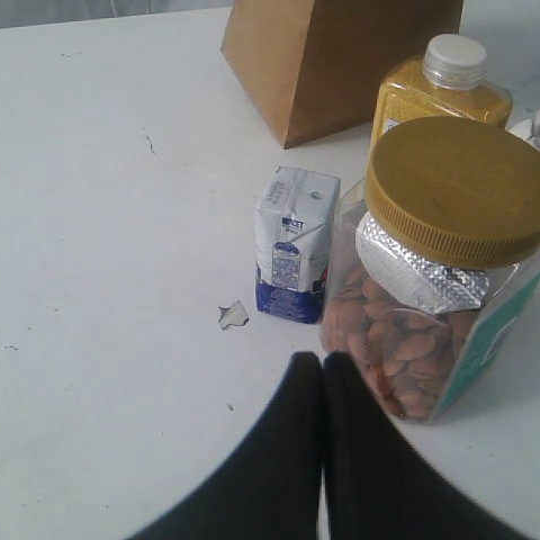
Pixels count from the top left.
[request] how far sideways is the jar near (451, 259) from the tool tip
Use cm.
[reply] 5.9 cm to the right or so.
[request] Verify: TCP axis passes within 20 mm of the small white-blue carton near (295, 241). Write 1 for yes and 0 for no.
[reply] 0
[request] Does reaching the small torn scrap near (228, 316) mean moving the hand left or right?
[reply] Left, no doubt.
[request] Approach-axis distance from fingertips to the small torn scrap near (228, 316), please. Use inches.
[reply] Close to 9.4 in.
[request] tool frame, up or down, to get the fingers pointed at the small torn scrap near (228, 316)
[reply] For pointing at the small torn scrap near (228, 316), the required vertical shift in the end effector's frame is down.
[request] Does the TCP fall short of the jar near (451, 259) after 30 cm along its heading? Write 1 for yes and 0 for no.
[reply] 0
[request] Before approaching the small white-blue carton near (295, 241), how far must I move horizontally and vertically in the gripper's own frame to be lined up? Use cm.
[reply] Move 1.3 cm to the left and 4.1 cm down.
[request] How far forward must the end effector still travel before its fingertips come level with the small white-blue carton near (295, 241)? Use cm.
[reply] Still 20.6 cm.
